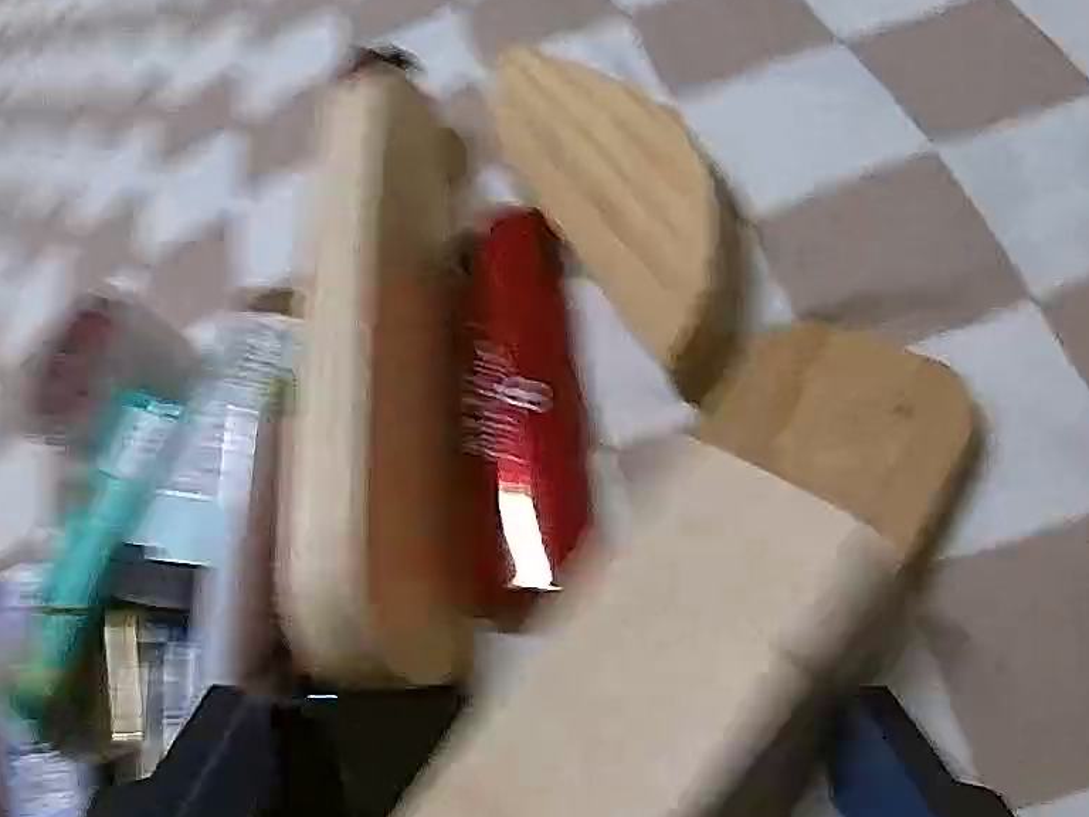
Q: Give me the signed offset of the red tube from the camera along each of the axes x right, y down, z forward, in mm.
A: [-3, -11, 148]
